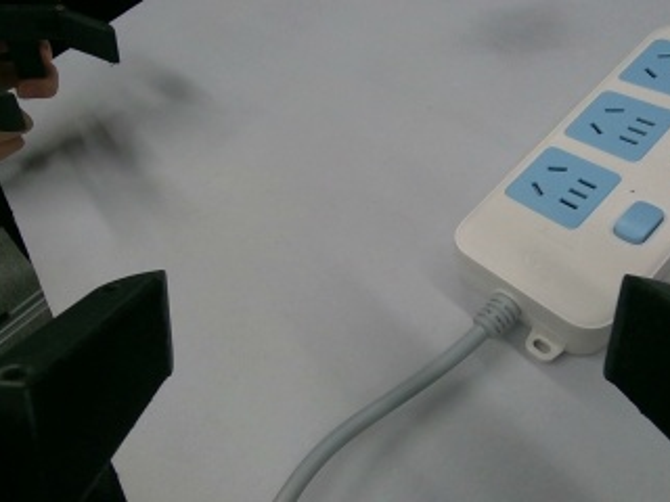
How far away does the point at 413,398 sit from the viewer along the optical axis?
0.622ft

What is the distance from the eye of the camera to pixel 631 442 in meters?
0.158

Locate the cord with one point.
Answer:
(390,404)

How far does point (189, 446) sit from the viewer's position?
210 millimetres

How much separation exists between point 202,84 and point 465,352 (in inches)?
12.32

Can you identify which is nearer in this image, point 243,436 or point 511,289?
point 511,289

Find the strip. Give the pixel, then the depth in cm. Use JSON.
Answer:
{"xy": [618, 176], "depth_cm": 18.3}

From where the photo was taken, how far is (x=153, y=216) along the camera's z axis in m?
0.306

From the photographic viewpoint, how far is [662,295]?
78mm

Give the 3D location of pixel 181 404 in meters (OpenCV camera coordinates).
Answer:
(-0.075, 0.075, 0.222)

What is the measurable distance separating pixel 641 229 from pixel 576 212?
2.3 centimetres

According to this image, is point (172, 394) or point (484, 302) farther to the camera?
point (172, 394)

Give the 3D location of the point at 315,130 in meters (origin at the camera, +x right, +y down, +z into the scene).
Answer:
(-0.013, -0.080, 0.302)

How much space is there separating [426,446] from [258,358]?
8.9 cm

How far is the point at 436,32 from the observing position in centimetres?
31.9

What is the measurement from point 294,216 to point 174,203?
0.093m

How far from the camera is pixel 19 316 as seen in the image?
1.276 meters

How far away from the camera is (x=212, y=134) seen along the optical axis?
0.335m
